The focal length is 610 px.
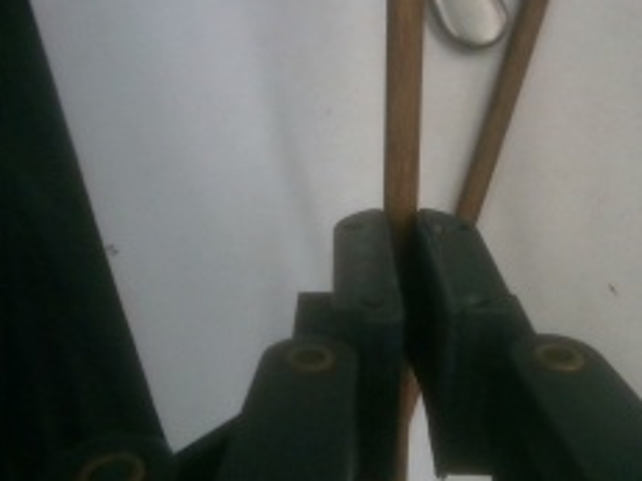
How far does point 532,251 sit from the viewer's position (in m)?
0.164

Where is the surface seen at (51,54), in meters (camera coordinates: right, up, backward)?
(-0.072, 0.050, -0.163)

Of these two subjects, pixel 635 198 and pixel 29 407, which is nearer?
pixel 635 198

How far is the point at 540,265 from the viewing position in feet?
0.537

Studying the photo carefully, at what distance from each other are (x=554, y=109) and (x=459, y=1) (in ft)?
0.129

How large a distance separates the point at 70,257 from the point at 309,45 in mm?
90

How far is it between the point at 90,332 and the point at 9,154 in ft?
0.223

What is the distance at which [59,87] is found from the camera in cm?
16.3

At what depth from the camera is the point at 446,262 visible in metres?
0.080

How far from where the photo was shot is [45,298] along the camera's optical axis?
181 mm

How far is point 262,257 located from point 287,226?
11 millimetres

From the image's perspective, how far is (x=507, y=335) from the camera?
0.068 m

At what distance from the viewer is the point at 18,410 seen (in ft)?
0.624

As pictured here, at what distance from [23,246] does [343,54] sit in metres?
0.114

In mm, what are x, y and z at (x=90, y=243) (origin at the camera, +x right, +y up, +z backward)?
(-63, -1, -168)

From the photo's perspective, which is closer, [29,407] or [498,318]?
[498,318]

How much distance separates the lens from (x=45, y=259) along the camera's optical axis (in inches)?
7.18

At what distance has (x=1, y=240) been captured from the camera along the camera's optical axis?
194 millimetres

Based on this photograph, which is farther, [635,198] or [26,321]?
[26,321]

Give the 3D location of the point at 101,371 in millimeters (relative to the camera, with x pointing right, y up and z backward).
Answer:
(-61, -36, -173)

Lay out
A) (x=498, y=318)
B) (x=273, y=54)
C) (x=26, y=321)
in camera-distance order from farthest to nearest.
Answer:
(x=26, y=321), (x=273, y=54), (x=498, y=318)

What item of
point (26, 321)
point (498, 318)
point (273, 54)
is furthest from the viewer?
point (26, 321)

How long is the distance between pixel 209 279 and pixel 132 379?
3.5cm
